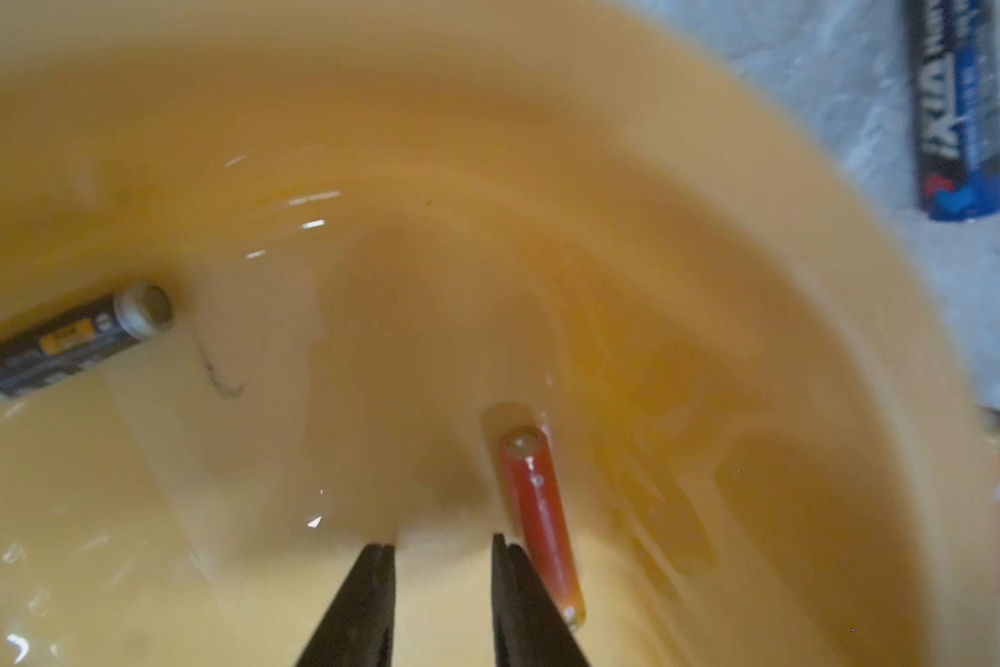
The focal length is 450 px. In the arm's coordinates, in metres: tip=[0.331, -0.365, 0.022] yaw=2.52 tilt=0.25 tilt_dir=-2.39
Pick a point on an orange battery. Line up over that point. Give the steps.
Orange battery: pixel (524, 445)
Spot straight below the gripper: (449, 555)
Gap right in the picture: about 0.014 m
Gap up in the picture: about 0.025 m
Picture right, in the arm's axes = (cos(yaw), sin(yaw)) = (cos(2.52), sin(2.52)) = (-0.813, 0.582)
Picture up, in the arm's axes = (-sin(yaw), cos(yaw)) = (-0.582, -0.813)
Move = gap right * picture right + gap up * picture up = 0.014 * (-0.813, 0.582) + 0.025 * (-0.582, -0.813) = (-0.026, -0.012) m
Goal = tip + move = (0.331, -0.365) + (-0.026, -0.012) = (0.305, -0.377) m
Length of the move = sqrt((-0.026)^2 + (-0.012)^2) = 0.029 m
Lined up to begin with (within 0.02 m)? 0.029 >= 0.02, so no
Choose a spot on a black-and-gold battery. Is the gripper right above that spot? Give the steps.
Black-and-gold battery: pixel (109, 324)
Spot straight below the gripper: (449, 555)
Gap right in the picture: about -0.055 m
Gap up in the picture: about 0.051 m
Picture right, in the arm's axes = (cos(yaw), sin(yaw)) = (cos(2.52), sin(2.52)) = (-0.813, 0.582)
Picture up, in the arm's axes = (-sin(yaw), cos(yaw)) = (-0.582, -0.813)
Move = gap right * picture right + gap up * picture up = -0.055 * (-0.813, 0.582) + 0.051 * (-0.582, -0.813) = (0.015, -0.073) m
Goal = tip + move = (0.331, -0.365) + (0.015, -0.073) = (0.346, -0.438) m
Length of the move = sqrt(0.015^2 + (-0.073)^2) = 0.075 m
Lined up (within 0.02 m)? 0.075 >= 0.02, so no
